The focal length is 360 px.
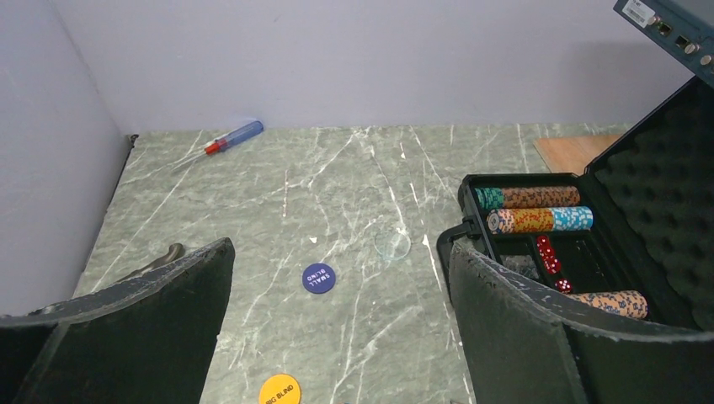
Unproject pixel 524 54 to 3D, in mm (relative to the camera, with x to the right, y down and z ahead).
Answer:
(310, -276, 663)

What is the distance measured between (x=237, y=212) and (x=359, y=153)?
0.25 m

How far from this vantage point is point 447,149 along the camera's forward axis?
722 millimetres

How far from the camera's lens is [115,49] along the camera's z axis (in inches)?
22.79

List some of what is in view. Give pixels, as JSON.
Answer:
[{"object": "clear disc", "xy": [392, 244]}]

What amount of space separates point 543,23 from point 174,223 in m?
0.70

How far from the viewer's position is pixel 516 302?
0.284 ft

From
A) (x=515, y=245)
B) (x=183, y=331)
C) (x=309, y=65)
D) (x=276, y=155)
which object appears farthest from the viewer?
(x=276, y=155)

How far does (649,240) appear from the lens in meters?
0.53

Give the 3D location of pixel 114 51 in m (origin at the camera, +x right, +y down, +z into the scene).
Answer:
(-0.390, -0.247, 0.582)

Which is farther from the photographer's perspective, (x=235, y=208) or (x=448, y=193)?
(x=448, y=193)

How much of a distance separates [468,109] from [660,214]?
1.230 feet

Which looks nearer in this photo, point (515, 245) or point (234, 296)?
point (234, 296)

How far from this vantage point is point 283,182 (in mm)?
641

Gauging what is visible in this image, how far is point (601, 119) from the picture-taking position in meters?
0.81

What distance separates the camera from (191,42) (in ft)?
1.92

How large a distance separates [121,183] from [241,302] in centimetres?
31.7

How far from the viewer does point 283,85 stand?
2.174 ft
